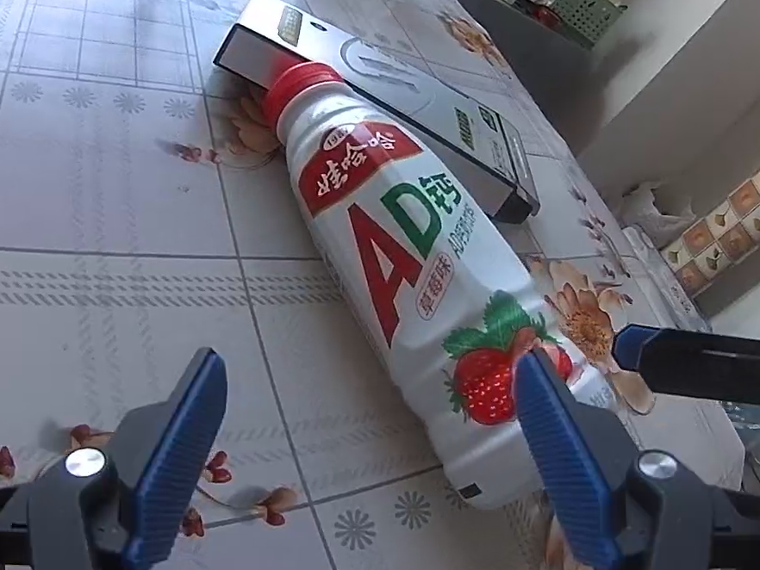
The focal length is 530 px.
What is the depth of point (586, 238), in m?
0.370
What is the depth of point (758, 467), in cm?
124.8
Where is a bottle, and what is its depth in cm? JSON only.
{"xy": [447, 305], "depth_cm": 16.9}
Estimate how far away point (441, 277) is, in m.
0.173
